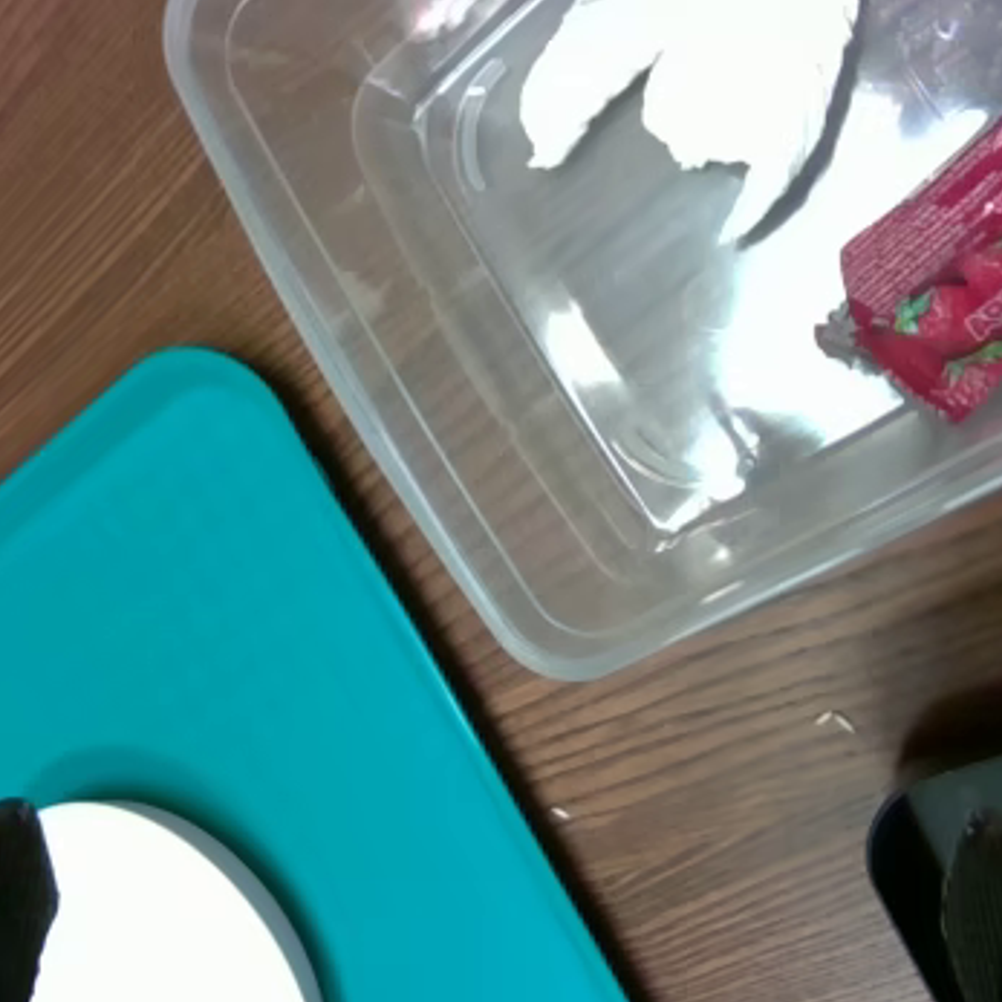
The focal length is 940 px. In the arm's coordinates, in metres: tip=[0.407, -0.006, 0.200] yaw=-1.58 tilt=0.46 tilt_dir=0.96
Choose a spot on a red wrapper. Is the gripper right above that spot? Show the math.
Red wrapper: at (968, 267)
Where the gripper would land: (693, 594)
Error right in the picture ≈ 0.049 m
Error up in the picture ≈ 0.068 m
Picture right, in the arm's axes = (cos(yaw), sin(yaw)) = (cos(-1.58), sin(-1.58)) = (-0.009, -1.000)
Picture up, in the arm's axes = (-sin(yaw), cos(yaw)) = (1.000, -0.009)
Move = error right * picture right + error up * picture up = 0.049 * (-0.009, -1.000) + 0.068 * (1.000, -0.009) = (0.068, -0.050) m
New position = tip + move = (0.407, -0.006) + (0.068, -0.050) = (0.475, -0.056) m
Length of the move = sqrt(0.068^2 + (-0.050)^2) = 0.084 m
Lined up (within 0.02 m)? 0.084 >= 0.02, so no
